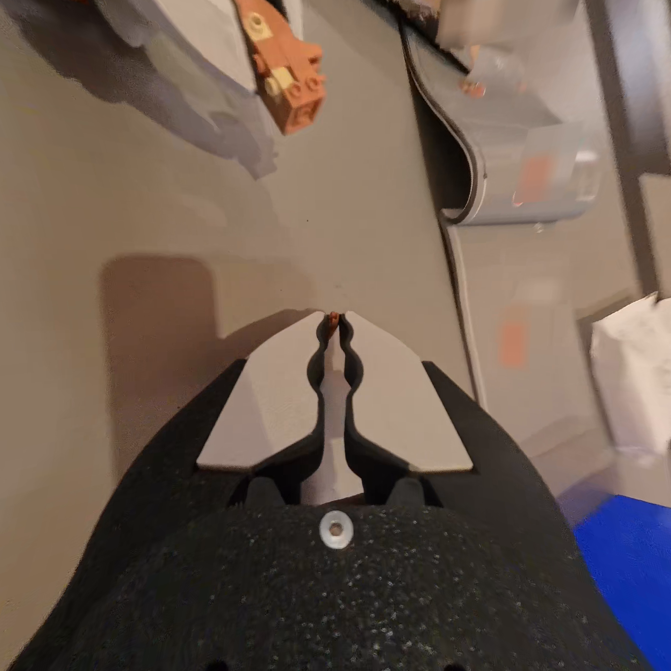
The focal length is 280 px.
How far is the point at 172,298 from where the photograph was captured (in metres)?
0.143

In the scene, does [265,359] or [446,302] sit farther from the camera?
[446,302]

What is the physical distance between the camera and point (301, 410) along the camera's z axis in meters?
0.077

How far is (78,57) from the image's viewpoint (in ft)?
0.451

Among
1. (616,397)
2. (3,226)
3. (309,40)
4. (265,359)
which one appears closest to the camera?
(265,359)

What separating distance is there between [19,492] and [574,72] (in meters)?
0.528

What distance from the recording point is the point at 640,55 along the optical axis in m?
0.339

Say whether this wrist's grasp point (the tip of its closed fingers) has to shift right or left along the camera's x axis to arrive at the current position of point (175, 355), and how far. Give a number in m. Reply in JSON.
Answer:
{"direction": "left", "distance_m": 0.080}

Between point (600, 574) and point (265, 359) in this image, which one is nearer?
point (265, 359)

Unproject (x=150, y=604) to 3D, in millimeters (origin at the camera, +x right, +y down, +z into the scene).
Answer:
(-27, 39, 41)

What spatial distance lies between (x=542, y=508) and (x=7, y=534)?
0.188 m

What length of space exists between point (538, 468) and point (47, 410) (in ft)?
1.014

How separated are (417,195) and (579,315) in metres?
0.190

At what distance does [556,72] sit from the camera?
276mm

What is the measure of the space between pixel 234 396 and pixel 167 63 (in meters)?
0.189

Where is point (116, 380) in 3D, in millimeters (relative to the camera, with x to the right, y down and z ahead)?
(-102, 21, 131)

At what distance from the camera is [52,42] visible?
0.134 m

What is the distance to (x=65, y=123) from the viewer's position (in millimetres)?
133

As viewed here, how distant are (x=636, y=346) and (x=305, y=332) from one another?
0.306 metres

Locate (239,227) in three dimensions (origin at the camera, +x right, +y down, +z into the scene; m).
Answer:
(-0.054, -0.061, 0.158)

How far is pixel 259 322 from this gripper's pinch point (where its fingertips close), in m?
0.044

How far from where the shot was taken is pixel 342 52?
19.2 centimetres

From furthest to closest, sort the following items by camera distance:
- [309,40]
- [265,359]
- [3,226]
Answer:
[309,40] > [3,226] > [265,359]

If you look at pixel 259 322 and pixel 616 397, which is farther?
pixel 616 397

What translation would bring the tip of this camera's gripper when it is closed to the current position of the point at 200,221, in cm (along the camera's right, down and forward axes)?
(-7.2, -5.2, 0.7)

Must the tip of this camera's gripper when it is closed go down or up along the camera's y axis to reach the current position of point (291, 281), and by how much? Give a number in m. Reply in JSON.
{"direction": "up", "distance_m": 0.022}

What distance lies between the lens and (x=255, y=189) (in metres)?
0.163
